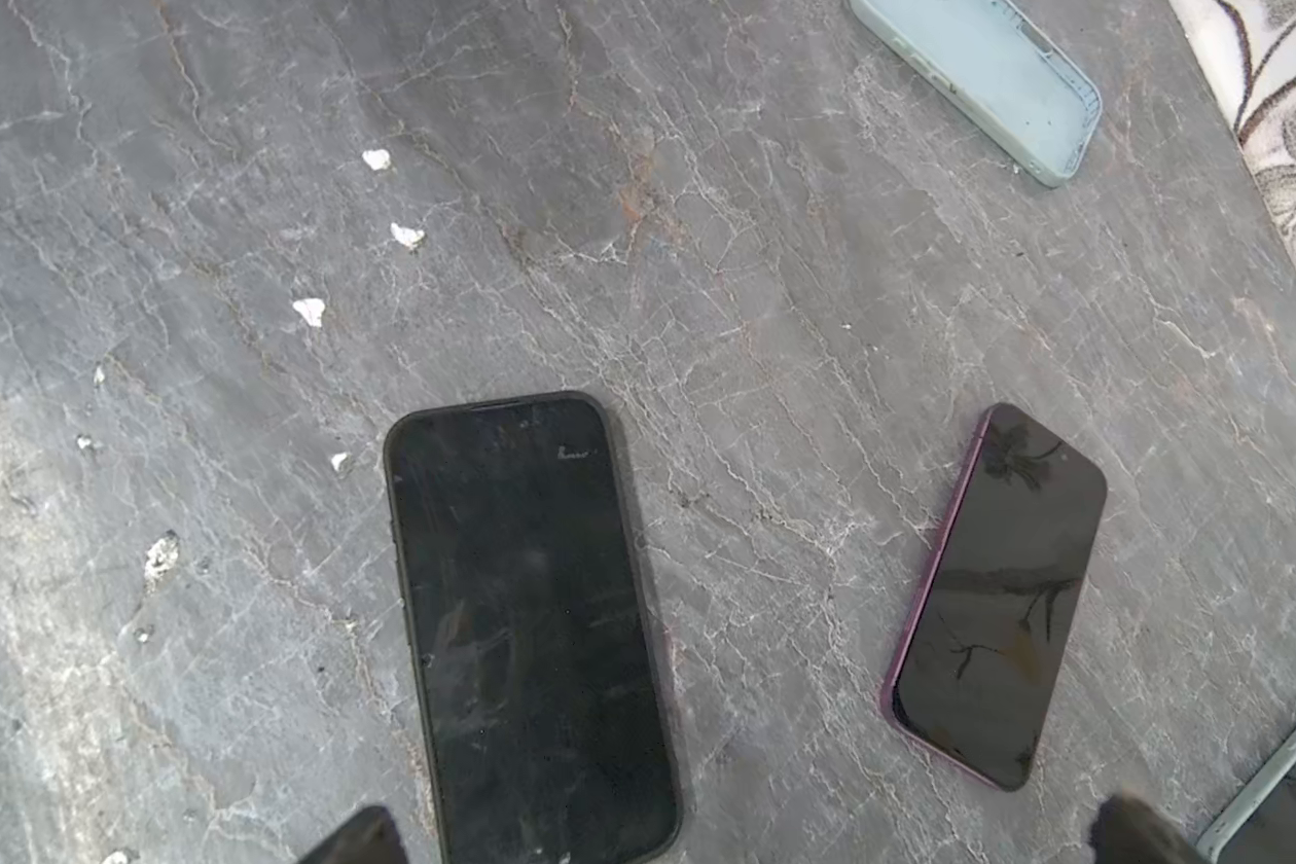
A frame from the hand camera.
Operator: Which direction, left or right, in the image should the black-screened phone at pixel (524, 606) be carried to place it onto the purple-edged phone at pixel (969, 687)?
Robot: right
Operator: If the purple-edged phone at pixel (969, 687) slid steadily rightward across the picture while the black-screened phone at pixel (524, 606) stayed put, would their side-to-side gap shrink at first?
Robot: no
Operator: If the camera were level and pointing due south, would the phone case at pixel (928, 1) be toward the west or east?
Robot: west
